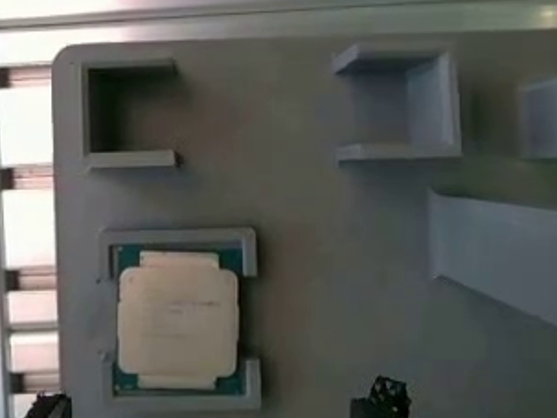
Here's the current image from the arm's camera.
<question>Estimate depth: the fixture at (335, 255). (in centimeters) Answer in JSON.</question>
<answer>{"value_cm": 28.6}</answer>
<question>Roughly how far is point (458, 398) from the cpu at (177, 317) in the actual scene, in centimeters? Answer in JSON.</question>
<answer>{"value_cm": 11.2}</answer>
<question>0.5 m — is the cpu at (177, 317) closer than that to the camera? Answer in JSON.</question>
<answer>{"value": true}</answer>
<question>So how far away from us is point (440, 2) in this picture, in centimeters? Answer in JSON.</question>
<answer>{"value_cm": 29.0}</answer>
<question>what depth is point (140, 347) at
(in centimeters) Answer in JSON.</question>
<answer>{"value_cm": 26.4}</answer>
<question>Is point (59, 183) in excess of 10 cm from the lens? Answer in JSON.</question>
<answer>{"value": true}</answer>
